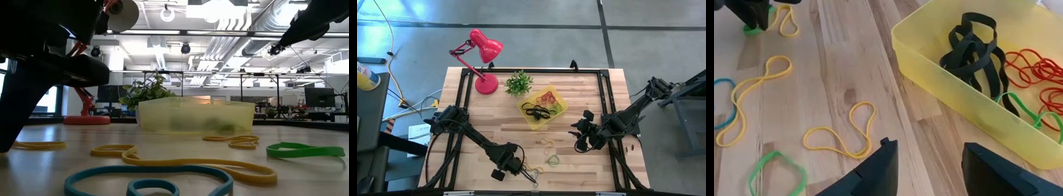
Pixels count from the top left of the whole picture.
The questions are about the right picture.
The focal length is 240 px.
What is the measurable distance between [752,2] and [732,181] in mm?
204

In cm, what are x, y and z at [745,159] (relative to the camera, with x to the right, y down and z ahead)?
(-16.3, 7.1, 28.3)

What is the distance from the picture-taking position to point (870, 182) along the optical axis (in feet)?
0.219

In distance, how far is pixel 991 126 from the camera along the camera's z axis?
26.4cm

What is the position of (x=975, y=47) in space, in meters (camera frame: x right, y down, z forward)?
(0.126, -0.073, 0.335)

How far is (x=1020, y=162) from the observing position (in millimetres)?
264

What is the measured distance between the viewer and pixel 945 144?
0.280 meters

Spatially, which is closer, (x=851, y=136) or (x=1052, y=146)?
(x=1052, y=146)

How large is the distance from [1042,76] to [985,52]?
9.0cm

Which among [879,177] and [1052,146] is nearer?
[879,177]

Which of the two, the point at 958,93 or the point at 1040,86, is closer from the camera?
the point at 958,93

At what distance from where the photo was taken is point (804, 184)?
26.3 cm

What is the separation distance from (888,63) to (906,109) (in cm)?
8.3

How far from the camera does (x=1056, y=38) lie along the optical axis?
35.1cm

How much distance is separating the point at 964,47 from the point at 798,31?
0.860 ft

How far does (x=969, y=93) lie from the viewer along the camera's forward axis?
0.817 ft

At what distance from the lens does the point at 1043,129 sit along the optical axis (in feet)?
0.929

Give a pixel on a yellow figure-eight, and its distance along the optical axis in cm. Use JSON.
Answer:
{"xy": [868, 147], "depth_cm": 28.2}
